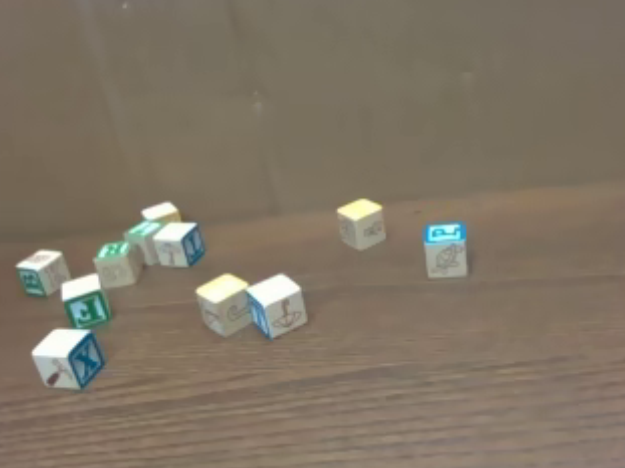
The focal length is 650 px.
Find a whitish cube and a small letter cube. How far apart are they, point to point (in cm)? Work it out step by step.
Whitish cube: at (222, 294), depth ≈ 46.6 cm
Small letter cube: at (445, 234), depth ≈ 48.3 cm
Gap in the image plane ≈ 16.8 cm
Depth gap = 48.3 - 46.6 = 1.7 cm
Distance = sqrt(gap in the image plane^2 + depth gap^2) = sqrt(16.8^2 + 1.7^2) = 16.9 cm
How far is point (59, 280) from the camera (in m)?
0.578
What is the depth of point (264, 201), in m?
0.660
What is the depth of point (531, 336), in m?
0.408
